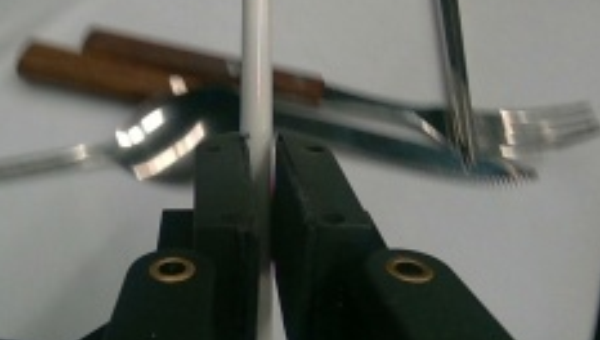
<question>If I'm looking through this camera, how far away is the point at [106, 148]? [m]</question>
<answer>0.191 metres.</answer>
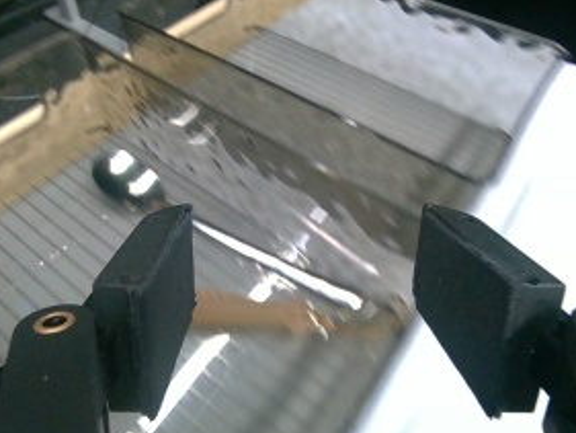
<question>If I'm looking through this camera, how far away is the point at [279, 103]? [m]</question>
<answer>0.253 metres.</answer>
